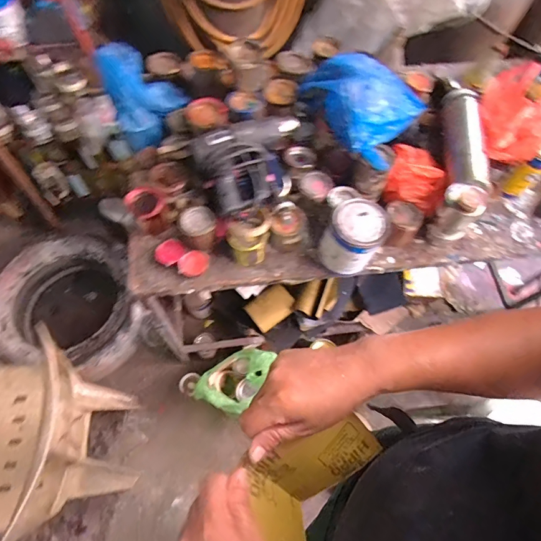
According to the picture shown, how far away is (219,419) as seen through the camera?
1478 millimetres

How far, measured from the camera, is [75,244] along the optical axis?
58.25 inches

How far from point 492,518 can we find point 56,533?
1439 millimetres

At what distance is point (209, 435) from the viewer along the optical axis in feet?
4.775

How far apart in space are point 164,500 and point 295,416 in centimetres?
121.8

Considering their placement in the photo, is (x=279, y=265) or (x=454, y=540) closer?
(x=454, y=540)

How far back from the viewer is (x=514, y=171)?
0.848m

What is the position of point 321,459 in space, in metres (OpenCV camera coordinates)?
(0.055, 0.203, 0.416)

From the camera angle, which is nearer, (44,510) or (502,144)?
(502,144)

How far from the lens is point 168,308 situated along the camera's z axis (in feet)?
4.438

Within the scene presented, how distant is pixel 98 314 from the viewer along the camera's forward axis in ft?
5.179

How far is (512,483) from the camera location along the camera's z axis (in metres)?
0.265

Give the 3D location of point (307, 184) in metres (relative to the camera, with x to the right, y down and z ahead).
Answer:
(0.077, -0.180, 0.810)

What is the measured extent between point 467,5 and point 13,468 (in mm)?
1636

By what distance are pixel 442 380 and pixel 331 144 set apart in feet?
1.999

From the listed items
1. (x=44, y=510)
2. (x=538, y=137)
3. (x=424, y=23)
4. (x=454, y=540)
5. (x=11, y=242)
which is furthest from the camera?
(x=11, y=242)

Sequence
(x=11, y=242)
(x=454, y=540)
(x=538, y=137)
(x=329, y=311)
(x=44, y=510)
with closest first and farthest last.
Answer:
(x=454, y=540), (x=538, y=137), (x=44, y=510), (x=329, y=311), (x=11, y=242)

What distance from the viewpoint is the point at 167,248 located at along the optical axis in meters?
0.771

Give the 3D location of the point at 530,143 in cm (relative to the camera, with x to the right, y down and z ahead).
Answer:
(51.4, -25.1, 76.7)

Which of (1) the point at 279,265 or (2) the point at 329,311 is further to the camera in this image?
(2) the point at 329,311

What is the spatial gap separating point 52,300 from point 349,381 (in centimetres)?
141.5

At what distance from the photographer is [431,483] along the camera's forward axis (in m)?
0.327

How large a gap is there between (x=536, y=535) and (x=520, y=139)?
74.8 cm
